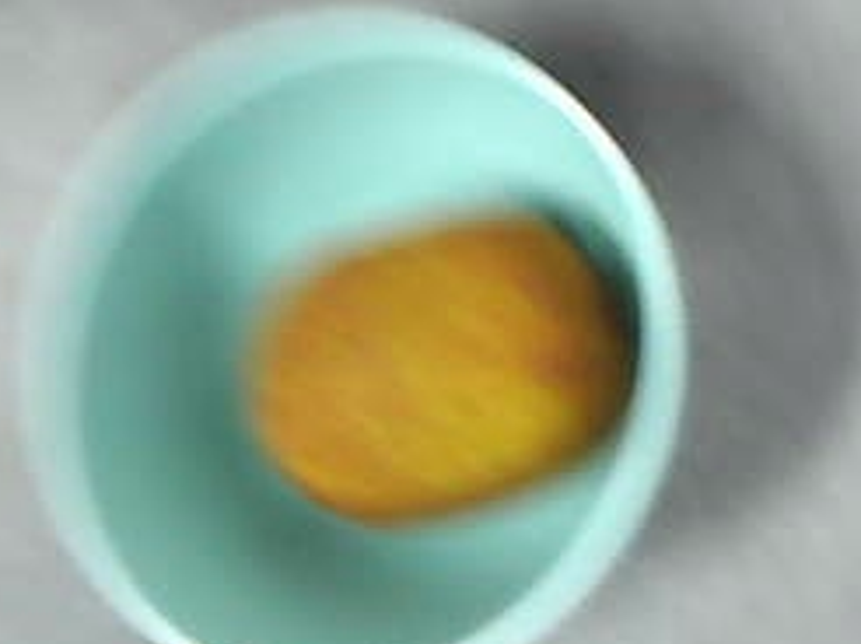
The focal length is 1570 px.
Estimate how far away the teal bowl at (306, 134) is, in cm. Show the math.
Real size ≈ 12.1 cm
Opposite edges: (109, 599), (589, 119)
Size in pixels = √((589 - 109)² + (599 - 119)²) = 679 px
Depth = focal length · real size / size in pixels = 1570 · 12.1 / 679 = 28.0 cm
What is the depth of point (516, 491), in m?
0.287
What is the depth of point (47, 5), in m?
0.378
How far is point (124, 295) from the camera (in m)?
0.305
